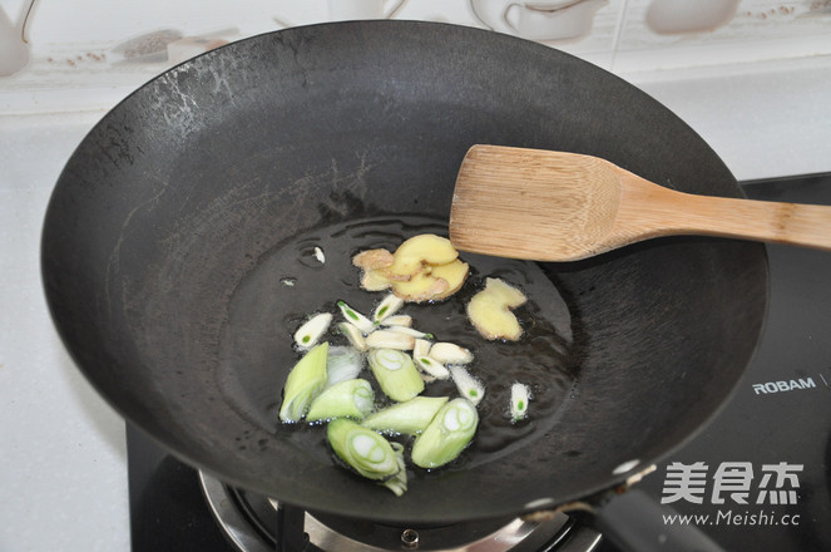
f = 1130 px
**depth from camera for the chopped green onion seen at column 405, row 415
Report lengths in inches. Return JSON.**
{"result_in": 18.3}

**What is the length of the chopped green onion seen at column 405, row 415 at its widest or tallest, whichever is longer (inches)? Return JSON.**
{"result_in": 1.4}

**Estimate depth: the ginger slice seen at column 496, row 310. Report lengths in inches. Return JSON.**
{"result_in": 20.3}

